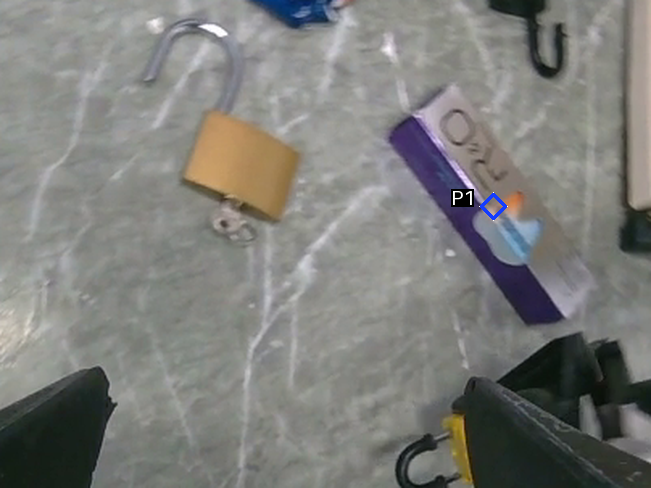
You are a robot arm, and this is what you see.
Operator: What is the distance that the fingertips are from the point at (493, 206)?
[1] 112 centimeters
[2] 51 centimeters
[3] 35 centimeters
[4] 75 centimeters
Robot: [3] 35 centimeters
